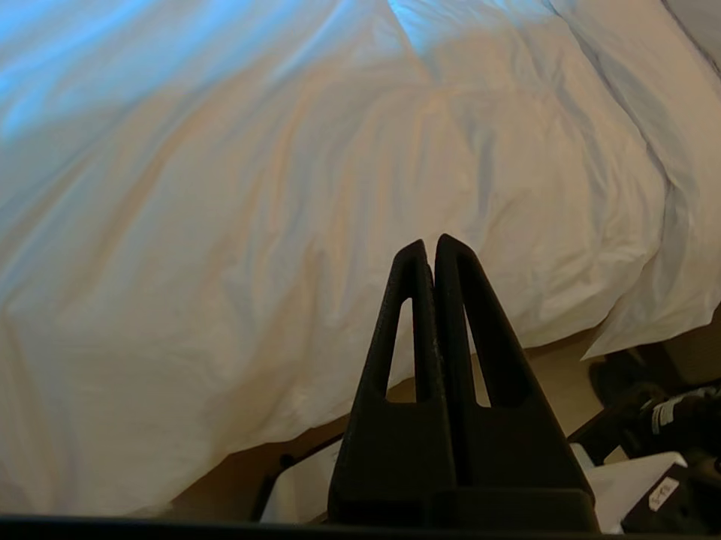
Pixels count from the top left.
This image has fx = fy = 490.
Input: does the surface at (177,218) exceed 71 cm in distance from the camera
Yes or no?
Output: no
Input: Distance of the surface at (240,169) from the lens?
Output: approximately 56.7 cm
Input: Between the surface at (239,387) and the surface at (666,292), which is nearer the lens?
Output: the surface at (239,387)
